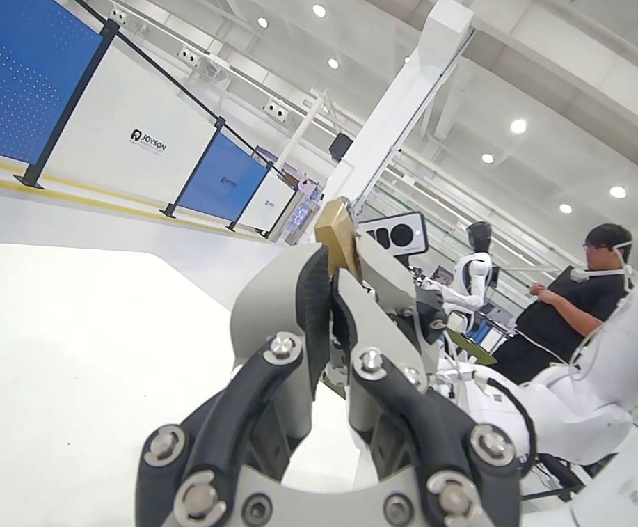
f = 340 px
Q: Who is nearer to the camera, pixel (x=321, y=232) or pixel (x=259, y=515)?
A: Pixel (x=259, y=515), I think.
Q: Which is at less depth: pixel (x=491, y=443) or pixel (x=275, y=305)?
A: Pixel (x=491, y=443) is nearer the lens.
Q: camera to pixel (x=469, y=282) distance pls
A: Pixel (x=469, y=282) sits about 2.207 m away.
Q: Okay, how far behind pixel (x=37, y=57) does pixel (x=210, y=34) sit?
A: Roughly 5.220 m farther from the camera.
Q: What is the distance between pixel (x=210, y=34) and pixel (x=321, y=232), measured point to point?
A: Roughly 8.819 m.
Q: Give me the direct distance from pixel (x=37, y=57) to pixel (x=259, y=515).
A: Somewhere around 2.791 m.
